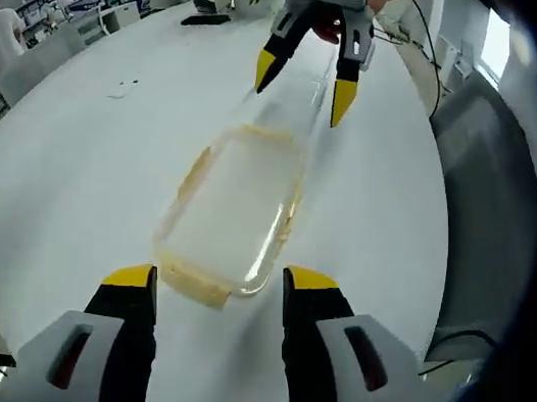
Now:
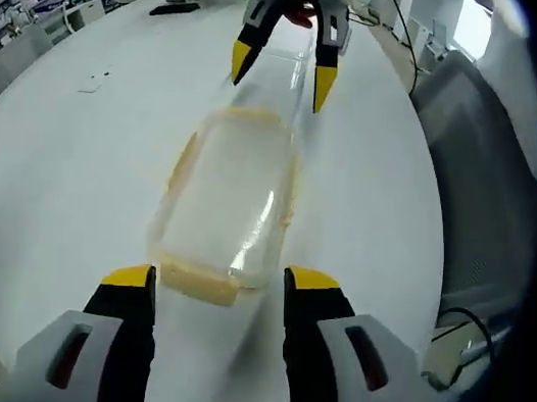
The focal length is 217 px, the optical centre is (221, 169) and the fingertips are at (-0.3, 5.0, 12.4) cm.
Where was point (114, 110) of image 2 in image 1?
[139, 118]
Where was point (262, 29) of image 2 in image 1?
[288, 40]
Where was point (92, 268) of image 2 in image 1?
[100, 263]
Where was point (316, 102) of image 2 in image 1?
[334, 117]
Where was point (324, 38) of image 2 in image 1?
[346, 51]
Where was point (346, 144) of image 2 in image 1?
[358, 163]
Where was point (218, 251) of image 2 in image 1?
[217, 256]
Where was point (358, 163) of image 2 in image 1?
[369, 183]
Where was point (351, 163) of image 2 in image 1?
[361, 183]
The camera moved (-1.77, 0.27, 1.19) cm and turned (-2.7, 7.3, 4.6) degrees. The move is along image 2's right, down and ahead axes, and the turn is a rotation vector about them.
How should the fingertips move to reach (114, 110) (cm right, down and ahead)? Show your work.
Match in image 1: (139, 118)
Lens distortion: too large to triangulate
Estimated depth ≈ 27.6 cm
Right of the camera ≈ -15.3 cm
Down from the camera ≈ -8.4 cm
From the fingertips = (right, down, depth) - fingertips = (-15.3, -8.4, 27.6) - (-0.3, 5.0, 12.4) = (-15.0, -13.4, 15.2) cm
Between the fingers? no
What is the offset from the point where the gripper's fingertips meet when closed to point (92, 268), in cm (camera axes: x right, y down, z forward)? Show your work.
Match in image 1: (100, 263)
Lens distortion: too large to triangulate
Estimated depth ≈ 15.8 cm
Right of the camera ≈ -11.9 cm
Down from the camera ≈ 9.2 cm
From the fingertips = (right, down, depth) - fingertips = (-11.9, 9.2, 15.8) - (-0.3, 5.0, 12.4) = (-11.6, 4.2, 3.4) cm
Between the fingers? no
